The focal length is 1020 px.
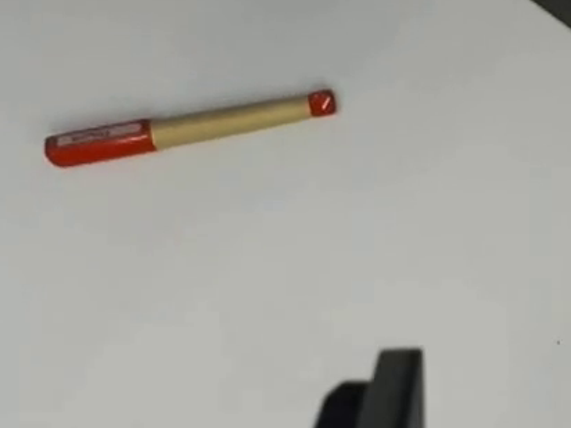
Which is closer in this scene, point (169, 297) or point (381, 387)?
point (381, 387)

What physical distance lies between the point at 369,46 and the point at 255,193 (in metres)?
0.089

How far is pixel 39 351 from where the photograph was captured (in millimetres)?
524

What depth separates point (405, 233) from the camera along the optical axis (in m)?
0.493

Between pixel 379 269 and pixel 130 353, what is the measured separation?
127 millimetres

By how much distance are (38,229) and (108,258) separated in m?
0.035

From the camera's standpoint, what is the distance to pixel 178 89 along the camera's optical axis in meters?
0.504

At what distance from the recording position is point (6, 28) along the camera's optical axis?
0.514 metres

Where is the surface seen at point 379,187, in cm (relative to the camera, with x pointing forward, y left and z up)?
(49.3, -4.5, 1.3)

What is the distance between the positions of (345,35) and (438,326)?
0.147 metres

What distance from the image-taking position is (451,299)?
0.493m

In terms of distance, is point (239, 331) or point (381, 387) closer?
point (381, 387)

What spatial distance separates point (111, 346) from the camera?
519 mm

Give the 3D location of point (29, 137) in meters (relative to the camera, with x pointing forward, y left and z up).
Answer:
(0.517, 0.116, 0.035)

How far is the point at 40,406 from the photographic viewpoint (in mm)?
526

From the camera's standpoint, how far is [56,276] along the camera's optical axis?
0.520 m

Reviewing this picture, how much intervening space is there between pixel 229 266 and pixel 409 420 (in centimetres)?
37.8

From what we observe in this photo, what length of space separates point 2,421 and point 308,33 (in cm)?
23.9

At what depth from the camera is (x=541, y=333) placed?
0.487m

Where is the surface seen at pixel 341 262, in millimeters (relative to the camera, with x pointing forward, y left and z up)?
(499, -27, -24)

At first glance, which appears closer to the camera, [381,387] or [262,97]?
[381,387]
